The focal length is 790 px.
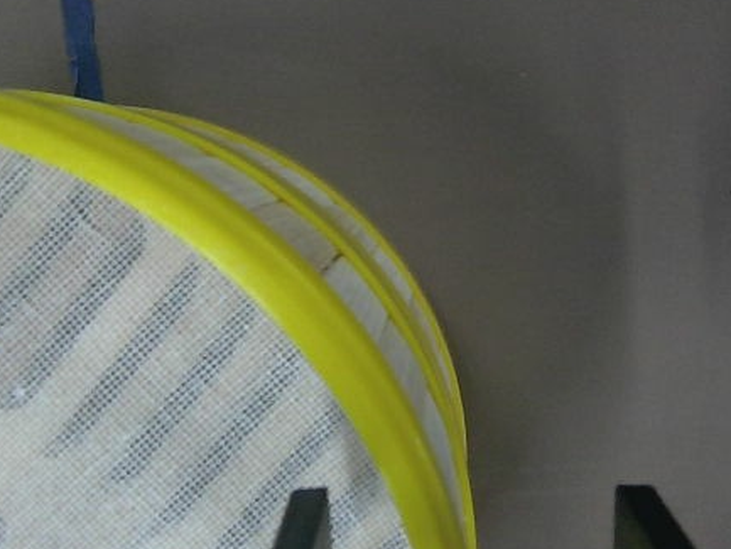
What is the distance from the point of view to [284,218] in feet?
0.49

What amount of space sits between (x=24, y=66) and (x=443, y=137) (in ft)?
0.43

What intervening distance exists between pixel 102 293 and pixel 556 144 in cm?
14.1

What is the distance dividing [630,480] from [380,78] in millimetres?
152

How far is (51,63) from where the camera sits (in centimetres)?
24.9

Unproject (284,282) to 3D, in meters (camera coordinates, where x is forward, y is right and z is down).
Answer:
(0.124, -0.013, 0.001)

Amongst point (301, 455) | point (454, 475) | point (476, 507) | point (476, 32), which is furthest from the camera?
point (476, 507)

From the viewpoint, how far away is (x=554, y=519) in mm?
258

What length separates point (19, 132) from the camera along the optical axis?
12.8 cm

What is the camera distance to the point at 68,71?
0.817ft

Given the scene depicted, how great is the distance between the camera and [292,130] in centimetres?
24.5

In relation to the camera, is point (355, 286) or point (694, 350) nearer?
point (355, 286)

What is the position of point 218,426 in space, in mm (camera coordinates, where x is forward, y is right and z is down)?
(170, -31, 32)

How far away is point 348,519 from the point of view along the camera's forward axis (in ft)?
0.56

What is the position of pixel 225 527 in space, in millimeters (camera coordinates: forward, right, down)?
(175, -30, 55)

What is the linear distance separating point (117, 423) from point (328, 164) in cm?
10.6

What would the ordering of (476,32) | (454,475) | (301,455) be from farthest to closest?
(476,32) → (301,455) → (454,475)

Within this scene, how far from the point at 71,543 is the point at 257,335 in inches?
2.58

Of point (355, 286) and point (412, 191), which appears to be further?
point (412, 191)

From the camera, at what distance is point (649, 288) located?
0.24 meters

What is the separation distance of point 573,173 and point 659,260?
0.04 m

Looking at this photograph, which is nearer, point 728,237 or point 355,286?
point 355,286

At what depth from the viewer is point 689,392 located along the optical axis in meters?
0.25
